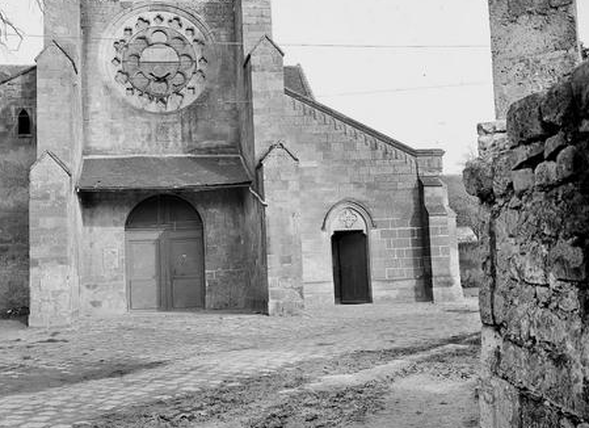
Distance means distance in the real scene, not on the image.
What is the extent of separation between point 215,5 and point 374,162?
23.8 ft

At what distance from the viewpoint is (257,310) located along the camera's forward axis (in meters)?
18.1

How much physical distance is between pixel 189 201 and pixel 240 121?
3038 millimetres

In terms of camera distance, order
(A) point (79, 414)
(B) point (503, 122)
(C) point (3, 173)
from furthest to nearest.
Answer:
(C) point (3, 173) > (A) point (79, 414) > (B) point (503, 122)

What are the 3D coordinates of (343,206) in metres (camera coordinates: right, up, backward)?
(1.49, 0.24, -19.82)

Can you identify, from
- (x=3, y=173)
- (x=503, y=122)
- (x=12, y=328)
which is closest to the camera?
(x=503, y=122)

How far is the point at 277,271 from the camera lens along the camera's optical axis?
55.6ft

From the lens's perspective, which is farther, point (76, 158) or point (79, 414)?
point (76, 158)

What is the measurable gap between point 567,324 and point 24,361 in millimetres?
9354

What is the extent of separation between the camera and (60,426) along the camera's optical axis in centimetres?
642

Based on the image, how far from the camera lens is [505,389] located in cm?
437

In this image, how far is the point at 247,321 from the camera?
623 inches

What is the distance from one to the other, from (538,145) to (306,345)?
8.26m

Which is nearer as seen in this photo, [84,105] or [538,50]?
[538,50]

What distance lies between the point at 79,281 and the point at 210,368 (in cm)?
966

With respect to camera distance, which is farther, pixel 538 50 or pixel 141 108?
pixel 141 108

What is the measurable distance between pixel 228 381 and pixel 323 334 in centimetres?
495

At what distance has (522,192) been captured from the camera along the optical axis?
419 centimetres

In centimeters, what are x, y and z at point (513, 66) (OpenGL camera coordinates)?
(178, 121, -525)

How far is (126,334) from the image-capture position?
45.3 ft

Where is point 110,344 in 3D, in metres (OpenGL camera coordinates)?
(-3.63, -2.57, -12.29)

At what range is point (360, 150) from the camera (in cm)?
2002

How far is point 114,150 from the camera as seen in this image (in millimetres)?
19174
